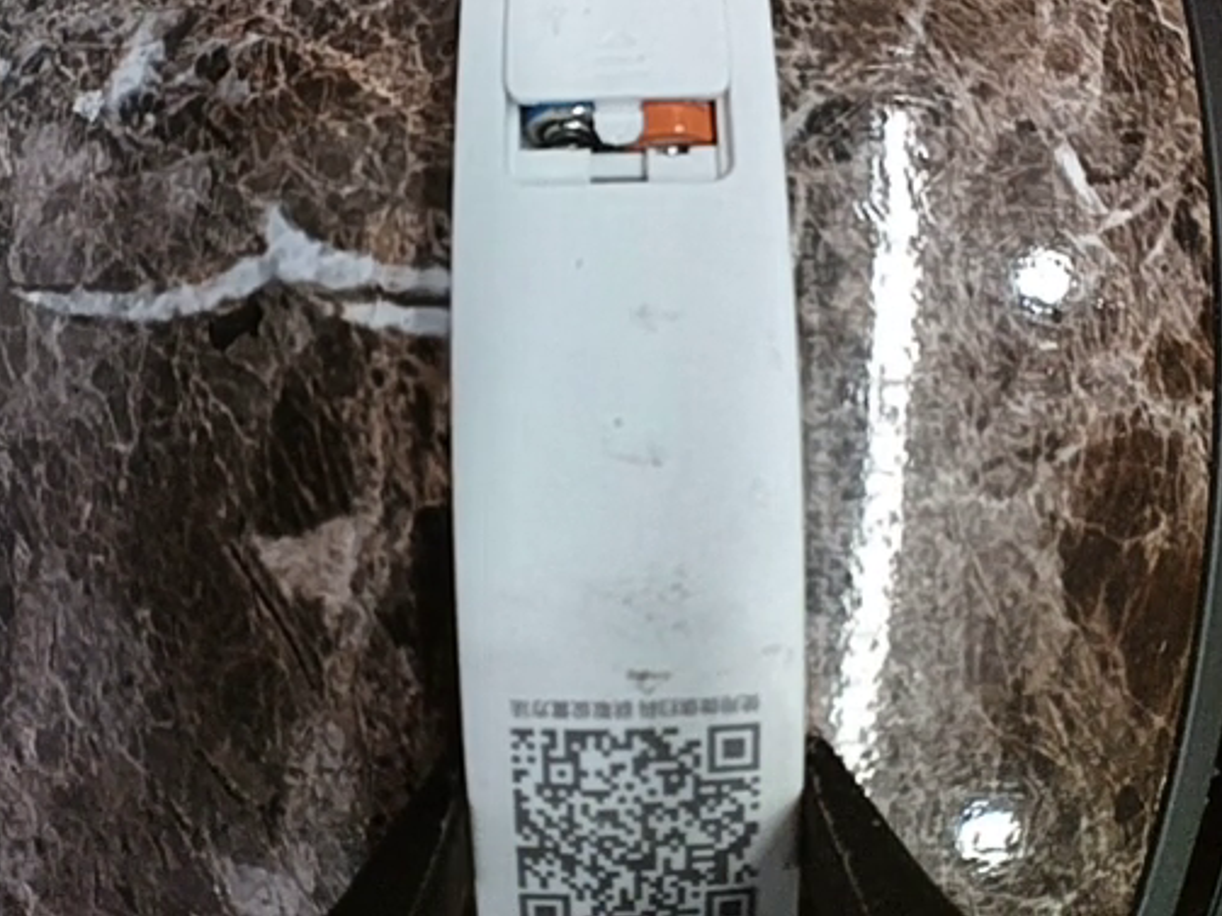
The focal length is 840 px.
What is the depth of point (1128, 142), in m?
0.108
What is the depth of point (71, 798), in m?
0.094
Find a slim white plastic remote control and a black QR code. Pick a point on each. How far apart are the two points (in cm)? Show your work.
Slim white plastic remote control: pixel (630, 564), depth ≈ 7.9 cm
Black QR code: pixel (635, 820), depth ≈ 7.5 cm
Gap in the image plane ≈ 2.7 cm
Depth gap = 7.9 - 7.5 = 0.4 cm
Total distance = √(gap in the image plane² + depth gap²) = √(2.7² + 0.4²) = 2.7 cm
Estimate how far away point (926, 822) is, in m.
0.095
